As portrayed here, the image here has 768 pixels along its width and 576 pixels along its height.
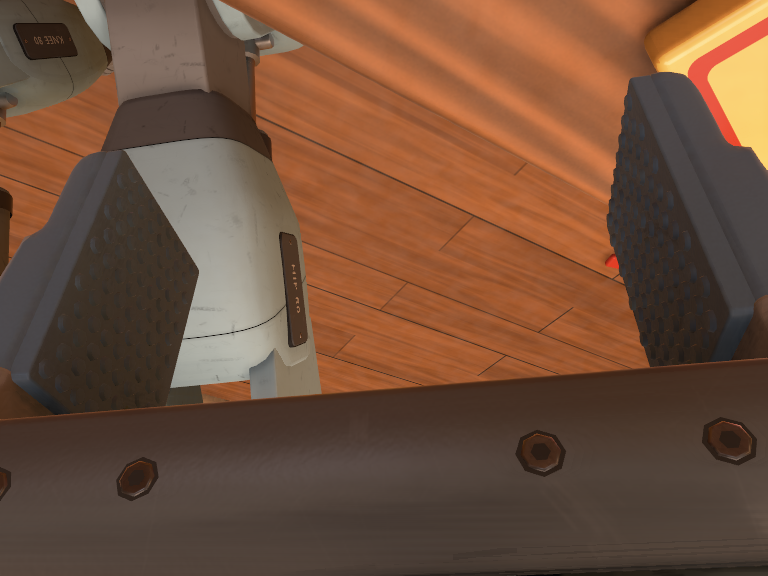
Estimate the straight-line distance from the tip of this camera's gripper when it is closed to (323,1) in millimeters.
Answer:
204

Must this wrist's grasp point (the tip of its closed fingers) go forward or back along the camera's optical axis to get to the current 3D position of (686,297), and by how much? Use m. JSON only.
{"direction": "back", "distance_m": 0.040}

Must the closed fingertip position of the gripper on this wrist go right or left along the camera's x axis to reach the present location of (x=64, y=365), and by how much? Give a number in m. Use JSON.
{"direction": "left", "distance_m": 0.049}

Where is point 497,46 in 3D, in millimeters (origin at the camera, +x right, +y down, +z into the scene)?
(57, -122, 313)

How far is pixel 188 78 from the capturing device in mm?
434

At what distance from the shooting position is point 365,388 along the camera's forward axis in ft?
6.651

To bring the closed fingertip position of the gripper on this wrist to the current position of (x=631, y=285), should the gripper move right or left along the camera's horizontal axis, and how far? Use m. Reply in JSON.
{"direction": "right", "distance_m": 0.049}

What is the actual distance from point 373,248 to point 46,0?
88.5 centimetres

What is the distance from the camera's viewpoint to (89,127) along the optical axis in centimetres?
122.0

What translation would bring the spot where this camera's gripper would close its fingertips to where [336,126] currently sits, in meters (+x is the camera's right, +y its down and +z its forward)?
(-0.093, -0.297, 1.090)

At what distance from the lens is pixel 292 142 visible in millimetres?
1250

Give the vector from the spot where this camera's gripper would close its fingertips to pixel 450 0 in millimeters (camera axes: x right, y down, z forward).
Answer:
(33, -116, 165)

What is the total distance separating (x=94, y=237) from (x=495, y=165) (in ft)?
4.092

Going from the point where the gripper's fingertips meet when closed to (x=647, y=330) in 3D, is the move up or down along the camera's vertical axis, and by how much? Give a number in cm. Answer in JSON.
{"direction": "down", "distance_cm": 2.8}

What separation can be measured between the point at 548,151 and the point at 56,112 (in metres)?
1.132

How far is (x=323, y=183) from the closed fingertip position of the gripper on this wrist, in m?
1.230

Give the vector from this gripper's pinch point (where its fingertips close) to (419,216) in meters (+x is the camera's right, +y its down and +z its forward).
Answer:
(0.082, -0.142, 1.284)

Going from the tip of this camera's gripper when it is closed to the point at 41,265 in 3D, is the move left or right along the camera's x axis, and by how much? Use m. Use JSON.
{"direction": "left", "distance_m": 0.056}

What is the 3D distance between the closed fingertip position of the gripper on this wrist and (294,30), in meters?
0.212

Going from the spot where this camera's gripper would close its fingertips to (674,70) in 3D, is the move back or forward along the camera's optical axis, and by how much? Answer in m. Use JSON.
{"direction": "forward", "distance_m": 0.163}
